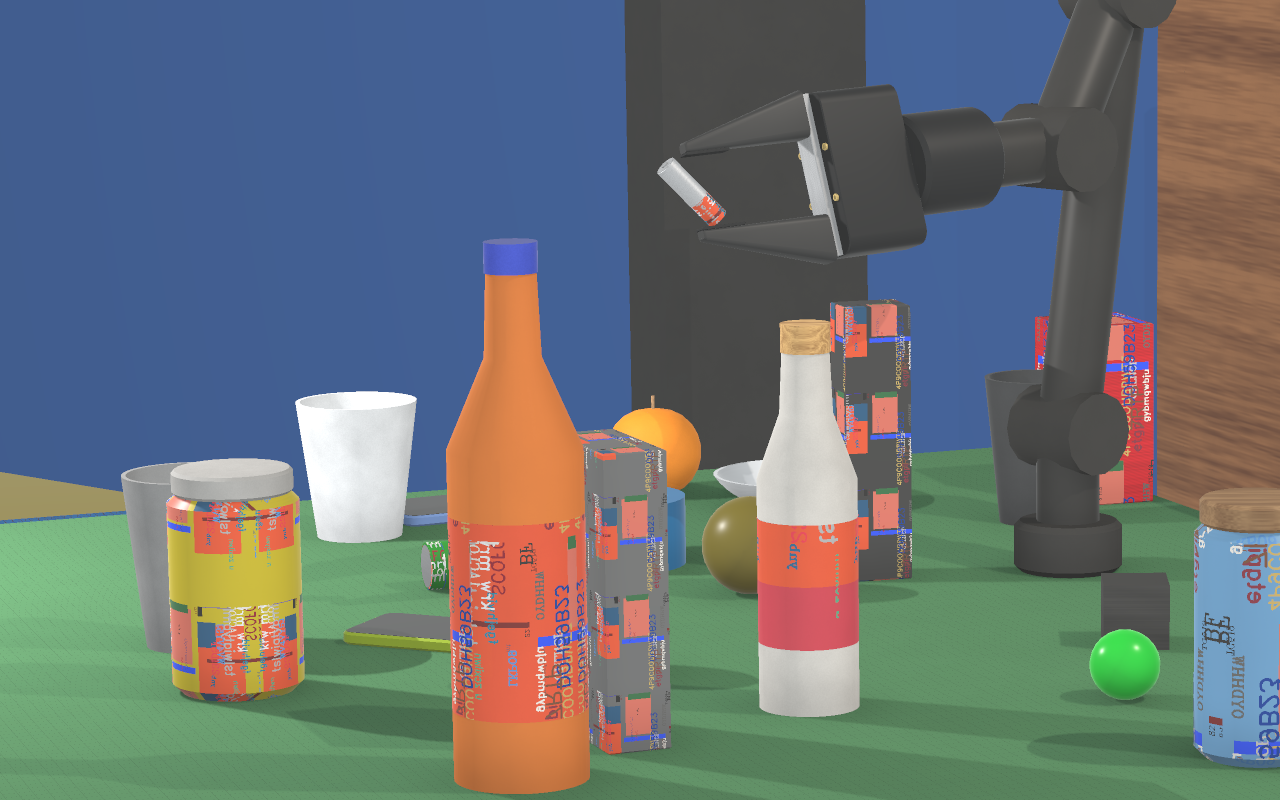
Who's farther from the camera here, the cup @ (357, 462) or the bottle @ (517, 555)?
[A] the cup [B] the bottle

A

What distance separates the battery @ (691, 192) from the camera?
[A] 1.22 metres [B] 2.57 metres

B

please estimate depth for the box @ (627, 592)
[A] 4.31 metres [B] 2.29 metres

B

